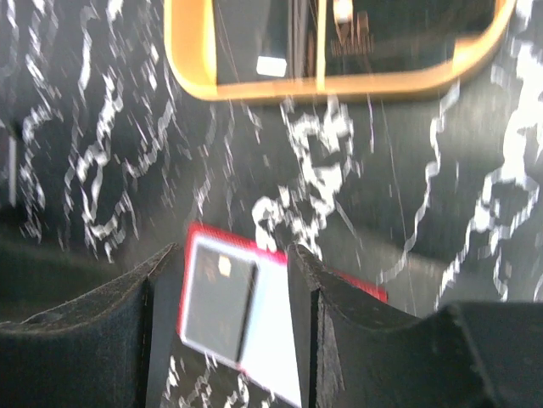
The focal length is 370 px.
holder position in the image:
(232, 310)
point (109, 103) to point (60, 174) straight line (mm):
111
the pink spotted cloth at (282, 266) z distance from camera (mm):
pink spotted cloth not found
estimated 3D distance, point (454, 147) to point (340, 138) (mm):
64
